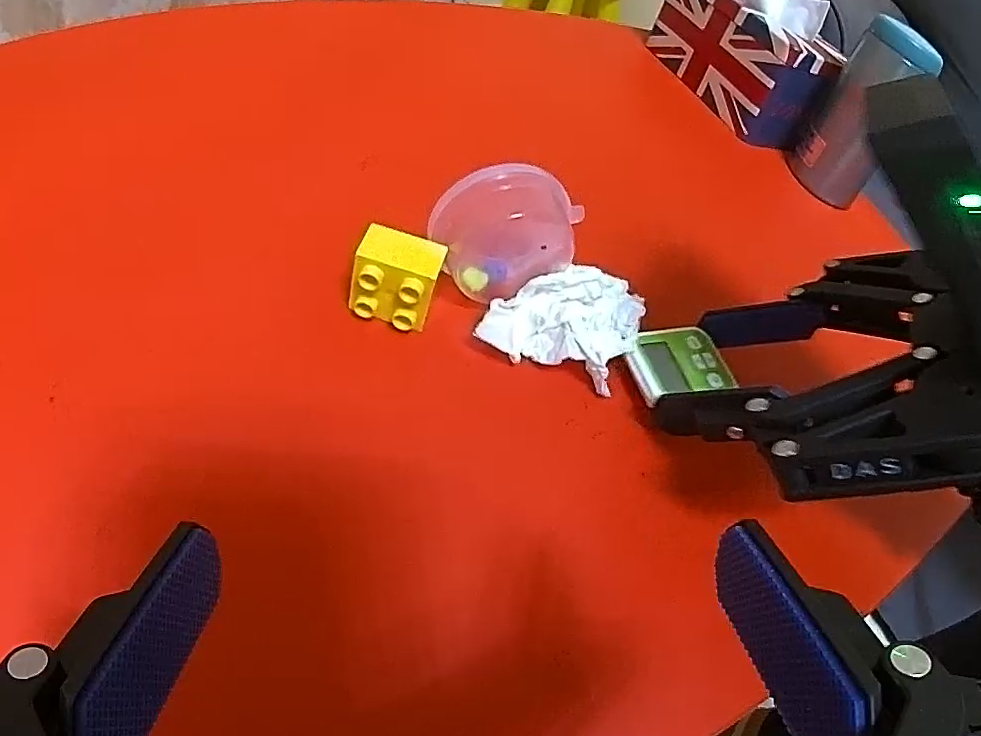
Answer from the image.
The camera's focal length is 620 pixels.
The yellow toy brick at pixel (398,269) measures 3 cm across.
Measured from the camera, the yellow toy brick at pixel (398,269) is 22 cm away.
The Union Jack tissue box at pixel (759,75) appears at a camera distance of 40 cm.
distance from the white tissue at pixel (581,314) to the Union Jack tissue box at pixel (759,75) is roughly 32 cm
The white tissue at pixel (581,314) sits 24 cm from the camera.
